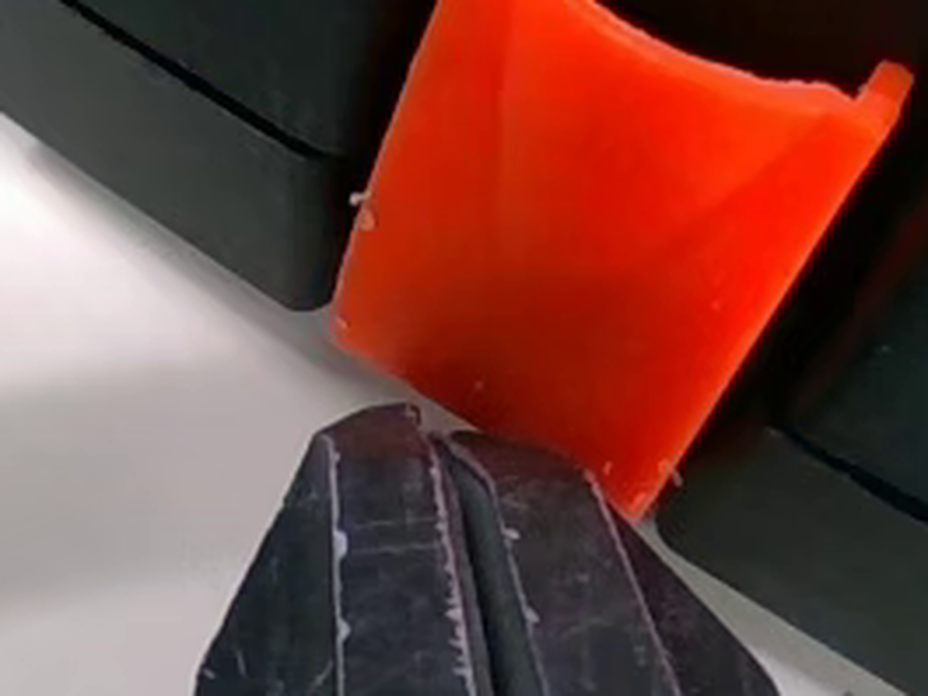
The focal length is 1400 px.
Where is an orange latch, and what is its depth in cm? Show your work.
Pixel: (614, 239)
Endpoints: (396, 101), (785, 301)
Size in pixels = √((785 − 396)² + (301 − 101)²) = 437 px
Actual size ≈ 2.7 cm
Depth = focal length × actual size ÷ size in pixels = 1400 × 2.7 ÷ 437 = 8.6 cm
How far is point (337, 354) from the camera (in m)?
0.118
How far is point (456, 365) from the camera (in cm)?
10.5
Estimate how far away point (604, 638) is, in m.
0.068
